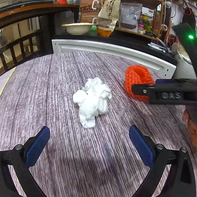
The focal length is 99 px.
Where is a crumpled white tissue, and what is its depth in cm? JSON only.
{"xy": [93, 101], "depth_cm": 14.8}
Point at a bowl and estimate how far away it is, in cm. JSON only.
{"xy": [78, 28], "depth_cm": 45.6}
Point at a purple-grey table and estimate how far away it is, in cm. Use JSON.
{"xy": [41, 87], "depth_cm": 22.0}
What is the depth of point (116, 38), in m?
0.449
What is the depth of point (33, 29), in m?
0.876
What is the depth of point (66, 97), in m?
0.195
